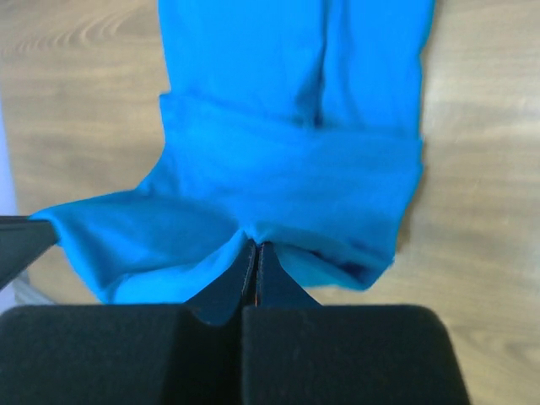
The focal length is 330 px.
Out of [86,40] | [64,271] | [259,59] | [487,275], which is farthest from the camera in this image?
[64,271]

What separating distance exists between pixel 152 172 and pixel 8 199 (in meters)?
0.442

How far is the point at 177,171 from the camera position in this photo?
0.305 metres

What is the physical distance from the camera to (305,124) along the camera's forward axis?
232 millimetres

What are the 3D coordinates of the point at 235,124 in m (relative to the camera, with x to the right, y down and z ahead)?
(-0.029, -0.063, 0.261)

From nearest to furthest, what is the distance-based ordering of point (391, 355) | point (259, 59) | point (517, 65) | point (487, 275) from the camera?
point (391, 355), point (517, 65), point (487, 275), point (259, 59)

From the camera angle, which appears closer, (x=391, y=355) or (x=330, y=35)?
(x=391, y=355)

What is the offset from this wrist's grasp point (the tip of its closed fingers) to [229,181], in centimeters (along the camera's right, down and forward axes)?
(-2.9, -3.8, 12.8)

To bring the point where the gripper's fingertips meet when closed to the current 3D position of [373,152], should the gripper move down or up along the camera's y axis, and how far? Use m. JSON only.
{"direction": "up", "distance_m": 0.053}

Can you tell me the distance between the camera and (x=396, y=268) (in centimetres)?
22.5

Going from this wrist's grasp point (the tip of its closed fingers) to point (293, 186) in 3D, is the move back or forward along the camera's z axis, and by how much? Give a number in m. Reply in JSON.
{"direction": "forward", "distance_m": 0.096}

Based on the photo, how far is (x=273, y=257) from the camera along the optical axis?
0.397 ft

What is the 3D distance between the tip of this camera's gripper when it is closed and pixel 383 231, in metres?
0.099

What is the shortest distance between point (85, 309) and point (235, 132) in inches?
9.38

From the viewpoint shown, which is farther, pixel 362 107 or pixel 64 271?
pixel 64 271

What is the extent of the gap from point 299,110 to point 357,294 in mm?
140

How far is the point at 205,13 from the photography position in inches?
10.29

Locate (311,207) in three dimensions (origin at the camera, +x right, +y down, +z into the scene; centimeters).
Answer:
(2.8, 0.3, 23.8)

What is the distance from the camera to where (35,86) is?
43.9cm

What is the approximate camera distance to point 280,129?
0.788ft

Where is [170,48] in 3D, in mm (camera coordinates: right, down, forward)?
(-88, -135, 285)

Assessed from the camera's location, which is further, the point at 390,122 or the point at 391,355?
the point at 390,122

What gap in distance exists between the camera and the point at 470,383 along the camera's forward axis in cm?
21.3

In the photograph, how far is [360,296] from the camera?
0.799 ft

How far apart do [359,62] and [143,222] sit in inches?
6.99

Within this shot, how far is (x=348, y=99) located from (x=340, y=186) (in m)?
0.057

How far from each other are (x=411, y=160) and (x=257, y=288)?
0.489 feet
